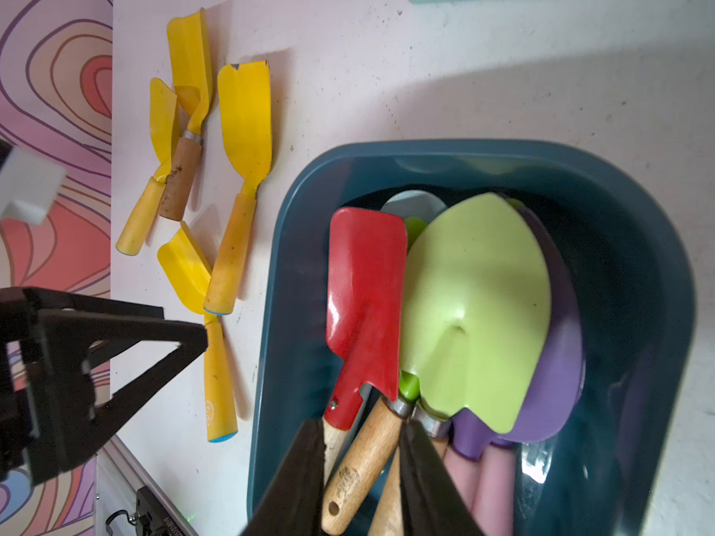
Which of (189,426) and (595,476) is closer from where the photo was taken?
(595,476)

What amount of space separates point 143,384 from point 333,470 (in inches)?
4.61

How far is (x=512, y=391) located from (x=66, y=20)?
74.7 cm

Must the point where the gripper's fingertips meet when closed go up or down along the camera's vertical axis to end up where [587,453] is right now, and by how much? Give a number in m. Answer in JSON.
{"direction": "down", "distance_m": 0.023}

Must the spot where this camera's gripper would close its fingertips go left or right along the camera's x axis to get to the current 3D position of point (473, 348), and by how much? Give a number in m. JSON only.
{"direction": "right", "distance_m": 0.048}

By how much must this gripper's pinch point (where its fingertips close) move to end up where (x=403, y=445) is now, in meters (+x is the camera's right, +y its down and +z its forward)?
(0.009, -0.003, -0.010)

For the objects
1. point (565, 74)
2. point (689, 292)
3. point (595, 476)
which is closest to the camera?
point (689, 292)

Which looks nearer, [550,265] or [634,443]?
[634,443]

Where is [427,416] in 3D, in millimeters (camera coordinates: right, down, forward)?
(35, 69, 149)

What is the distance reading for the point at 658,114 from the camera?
123 millimetres

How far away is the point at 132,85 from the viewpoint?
44.1 centimetres

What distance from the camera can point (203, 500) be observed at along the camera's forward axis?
35.5 centimetres

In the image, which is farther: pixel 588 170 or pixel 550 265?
pixel 550 265

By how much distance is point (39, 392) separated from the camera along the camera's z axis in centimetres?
13.7

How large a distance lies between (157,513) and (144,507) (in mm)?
37

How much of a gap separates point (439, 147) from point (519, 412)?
113 millimetres

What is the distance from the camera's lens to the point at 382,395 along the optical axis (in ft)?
0.547

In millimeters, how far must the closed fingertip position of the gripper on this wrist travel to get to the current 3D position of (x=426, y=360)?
62

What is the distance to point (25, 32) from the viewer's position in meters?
0.449

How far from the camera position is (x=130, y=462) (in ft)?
1.576

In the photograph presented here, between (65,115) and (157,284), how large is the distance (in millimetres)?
329

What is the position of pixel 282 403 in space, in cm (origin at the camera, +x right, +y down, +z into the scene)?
(-4.8, 8.2, 19.6)

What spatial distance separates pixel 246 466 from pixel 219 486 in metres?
0.062

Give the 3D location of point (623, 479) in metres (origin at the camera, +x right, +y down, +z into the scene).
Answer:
(0.083, 0.061, 0.091)

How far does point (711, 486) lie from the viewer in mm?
117

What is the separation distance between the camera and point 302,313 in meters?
0.191

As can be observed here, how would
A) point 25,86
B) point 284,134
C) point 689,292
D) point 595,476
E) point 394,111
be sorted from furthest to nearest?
1. point 25,86
2. point 284,134
3. point 394,111
4. point 595,476
5. point 689,292
